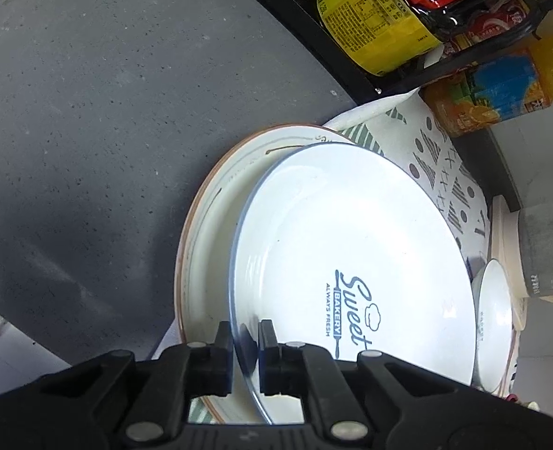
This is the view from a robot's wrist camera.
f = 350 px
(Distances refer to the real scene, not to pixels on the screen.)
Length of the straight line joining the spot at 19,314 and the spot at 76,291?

1.2in.

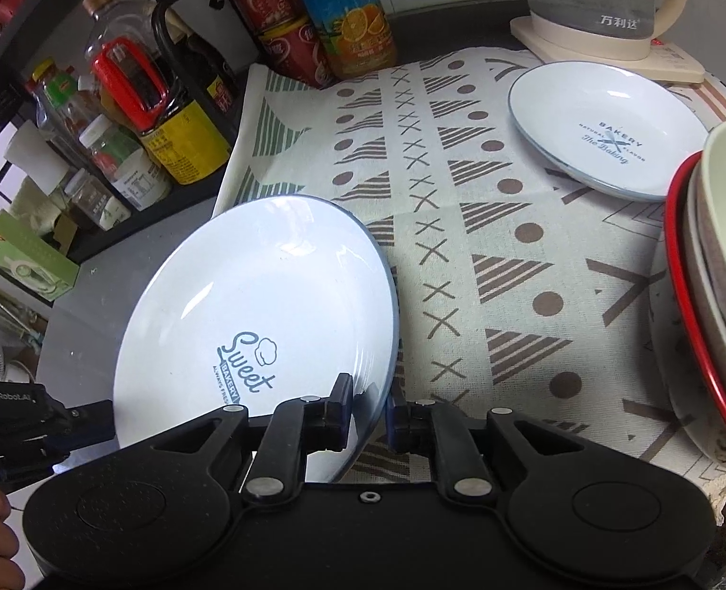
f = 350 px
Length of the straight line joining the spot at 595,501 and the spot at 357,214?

8.7in.

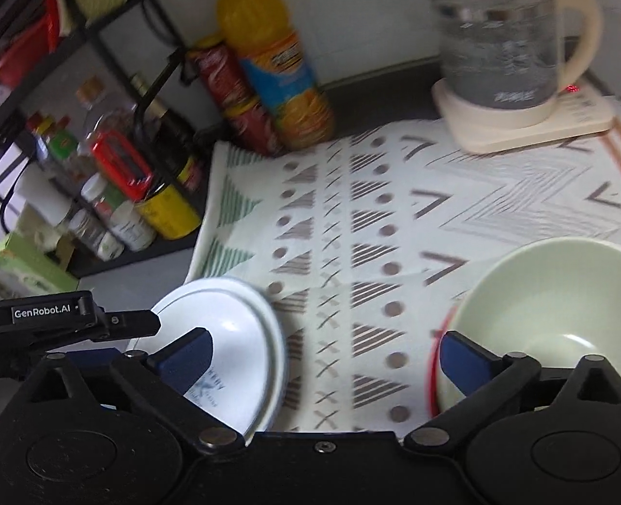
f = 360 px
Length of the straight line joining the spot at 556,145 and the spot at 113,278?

25.1in.

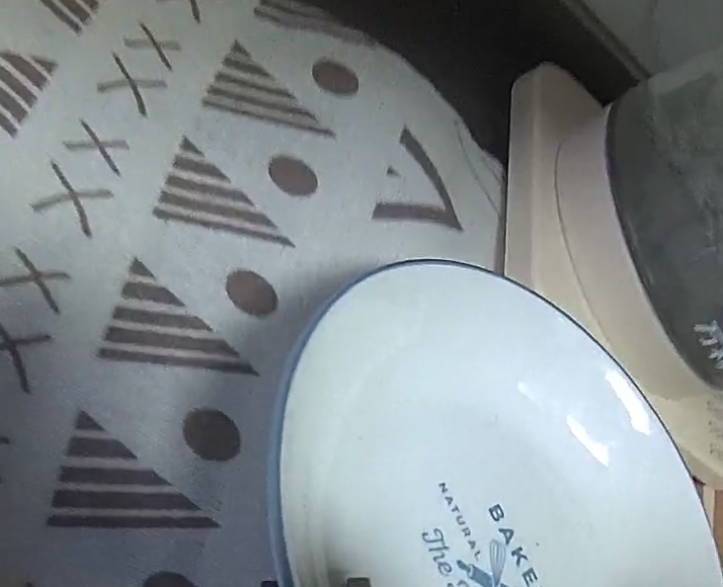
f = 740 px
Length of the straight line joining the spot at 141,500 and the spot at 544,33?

11.2in.

